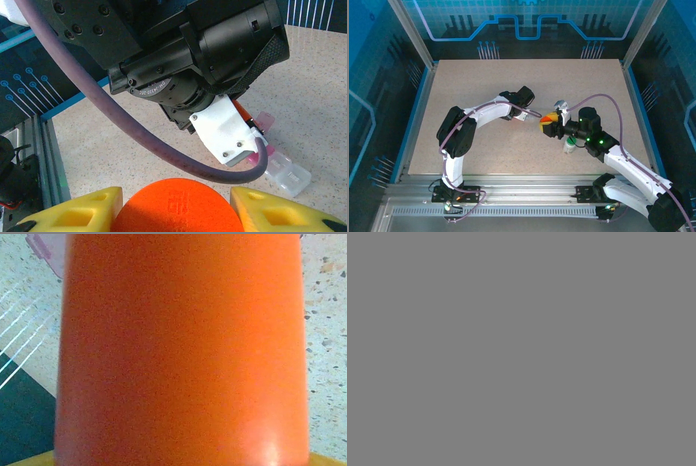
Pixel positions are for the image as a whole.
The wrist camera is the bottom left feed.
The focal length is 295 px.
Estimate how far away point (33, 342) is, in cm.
33.1
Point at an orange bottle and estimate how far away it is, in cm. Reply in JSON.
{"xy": [179, 319], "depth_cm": 5.0}
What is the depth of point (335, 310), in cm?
11.7
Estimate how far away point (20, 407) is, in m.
0.473
